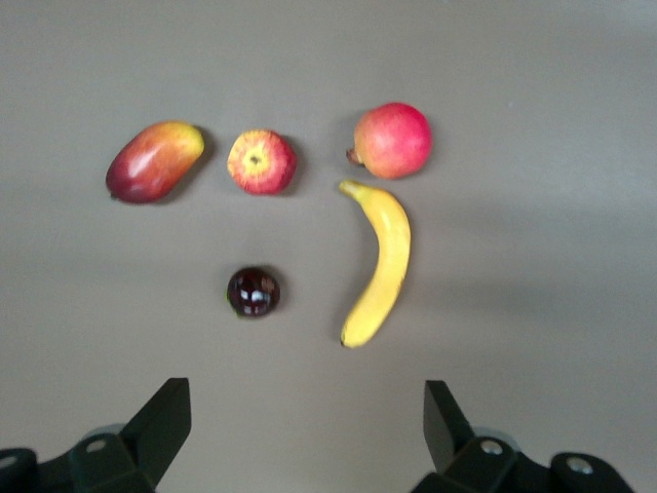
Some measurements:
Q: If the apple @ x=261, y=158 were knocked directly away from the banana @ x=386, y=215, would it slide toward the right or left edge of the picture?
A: left
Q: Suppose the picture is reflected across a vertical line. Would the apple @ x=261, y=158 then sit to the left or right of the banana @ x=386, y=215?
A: right
